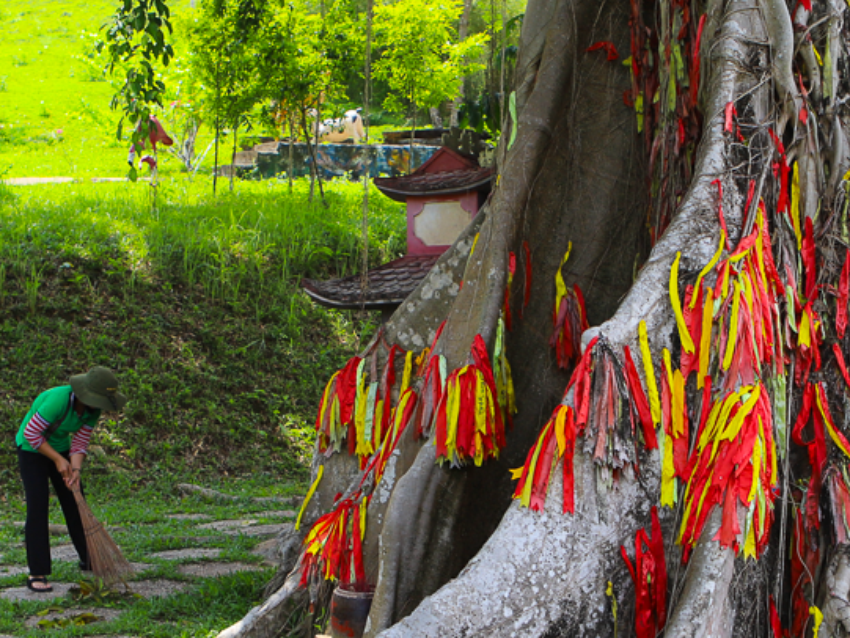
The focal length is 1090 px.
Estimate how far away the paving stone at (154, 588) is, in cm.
556.6
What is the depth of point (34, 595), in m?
5.367
